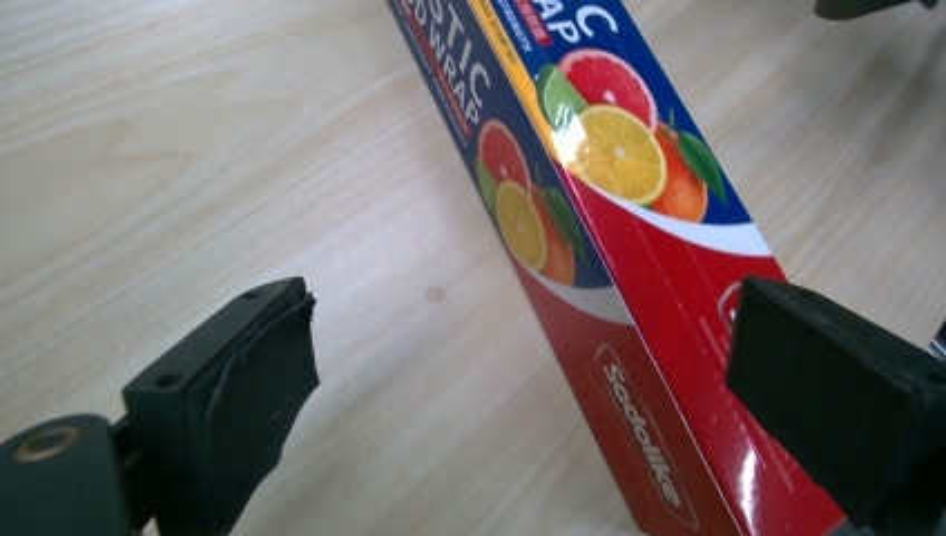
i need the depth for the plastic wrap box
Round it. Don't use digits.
Thirteen centimetres.
